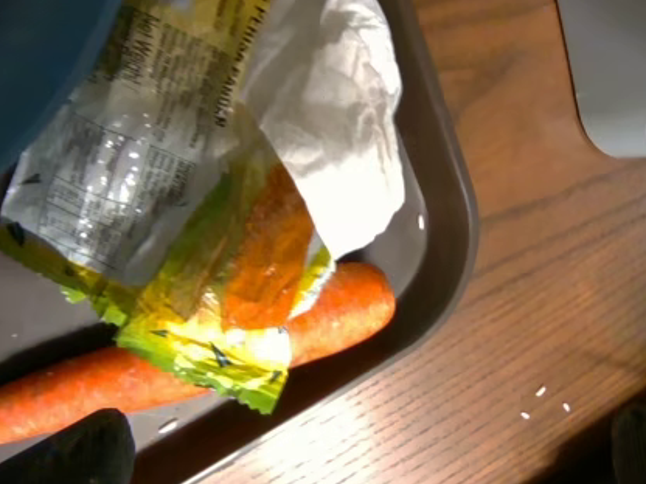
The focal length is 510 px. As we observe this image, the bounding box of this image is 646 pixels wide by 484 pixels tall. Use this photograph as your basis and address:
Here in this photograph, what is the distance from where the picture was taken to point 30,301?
0.527 ft

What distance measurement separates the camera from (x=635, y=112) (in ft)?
0.608

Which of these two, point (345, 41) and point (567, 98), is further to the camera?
point (567, 98)

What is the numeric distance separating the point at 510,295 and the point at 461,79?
0.095m

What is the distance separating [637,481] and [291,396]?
0.402 ft

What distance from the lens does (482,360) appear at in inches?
8.65

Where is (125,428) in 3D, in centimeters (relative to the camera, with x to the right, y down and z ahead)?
(-3.7, 3.5, 9.7)

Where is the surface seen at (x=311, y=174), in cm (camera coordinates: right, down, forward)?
(-0.3, -1.9, 14.6)

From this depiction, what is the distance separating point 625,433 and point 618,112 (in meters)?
0.153

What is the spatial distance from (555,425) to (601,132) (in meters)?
0.145

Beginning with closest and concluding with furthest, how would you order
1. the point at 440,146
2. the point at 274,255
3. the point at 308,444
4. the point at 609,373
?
1. the point at 274,255
2. the point at 440,146
3. the point at 308,444
4. the point at 609,373

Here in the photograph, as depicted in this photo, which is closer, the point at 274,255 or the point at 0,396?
the point at 274,255

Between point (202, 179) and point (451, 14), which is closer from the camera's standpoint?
point (202, 179)

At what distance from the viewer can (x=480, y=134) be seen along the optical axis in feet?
0.647

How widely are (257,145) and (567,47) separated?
14.4 centimetres

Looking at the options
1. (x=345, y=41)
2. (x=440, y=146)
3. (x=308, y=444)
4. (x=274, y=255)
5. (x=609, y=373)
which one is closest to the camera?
(x=274, y=255)

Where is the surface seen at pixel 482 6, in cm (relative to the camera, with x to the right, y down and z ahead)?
(6.0, -8.9, 18.7)

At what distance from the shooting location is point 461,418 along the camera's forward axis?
0.731ft

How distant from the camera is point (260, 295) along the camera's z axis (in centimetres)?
12.2

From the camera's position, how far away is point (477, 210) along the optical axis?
18.4cm

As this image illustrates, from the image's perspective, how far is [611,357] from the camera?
245mm

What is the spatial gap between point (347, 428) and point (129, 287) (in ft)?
0.370

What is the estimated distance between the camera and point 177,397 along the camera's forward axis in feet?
0.517
